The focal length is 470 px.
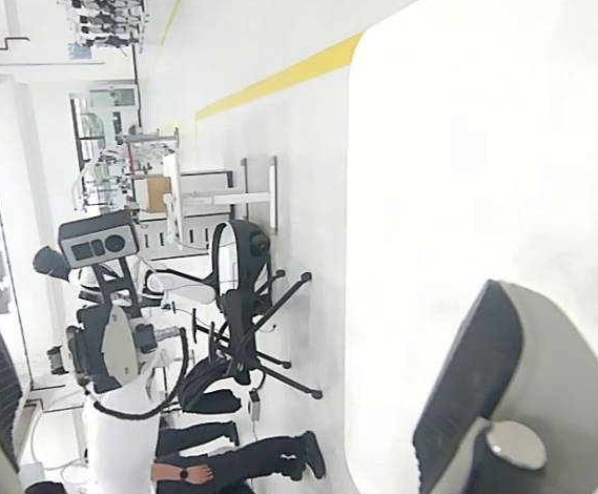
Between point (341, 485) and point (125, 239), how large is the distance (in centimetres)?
243.9

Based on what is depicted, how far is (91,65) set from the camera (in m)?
6.63

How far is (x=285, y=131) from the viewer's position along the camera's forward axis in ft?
8.91

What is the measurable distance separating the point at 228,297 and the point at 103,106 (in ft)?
17.19

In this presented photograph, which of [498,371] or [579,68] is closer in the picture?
[498,371]

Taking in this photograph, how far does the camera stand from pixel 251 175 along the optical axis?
3388 mm

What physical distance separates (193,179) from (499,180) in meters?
3.40

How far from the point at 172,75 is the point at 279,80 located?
3.56 metres

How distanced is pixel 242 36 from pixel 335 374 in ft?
7.64

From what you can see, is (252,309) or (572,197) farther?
(252,309)

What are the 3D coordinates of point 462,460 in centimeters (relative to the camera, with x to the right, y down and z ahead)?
(2.5, 3.4, 7.6)

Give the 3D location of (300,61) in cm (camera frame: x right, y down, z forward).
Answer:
(-2.7, -90.6, 242.5)

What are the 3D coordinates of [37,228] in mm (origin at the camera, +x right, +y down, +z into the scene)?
(-3926, -262, 6433)

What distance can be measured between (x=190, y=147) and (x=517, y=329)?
5.46 metres

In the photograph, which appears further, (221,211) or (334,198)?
(221,211)

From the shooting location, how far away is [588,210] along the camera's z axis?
1.068 ft

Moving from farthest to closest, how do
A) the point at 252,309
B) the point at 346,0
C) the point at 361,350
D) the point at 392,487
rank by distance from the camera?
the point at 252,309 → the point at 346,0 → the point at 361,350 → the point at 392,487

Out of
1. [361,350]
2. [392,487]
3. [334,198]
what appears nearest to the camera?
[392,487]

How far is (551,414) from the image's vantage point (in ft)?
0.27

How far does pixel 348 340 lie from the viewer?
657 mm

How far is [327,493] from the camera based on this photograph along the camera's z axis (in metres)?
2.64

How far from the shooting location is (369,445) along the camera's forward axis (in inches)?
24.06

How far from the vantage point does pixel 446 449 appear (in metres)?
0.09
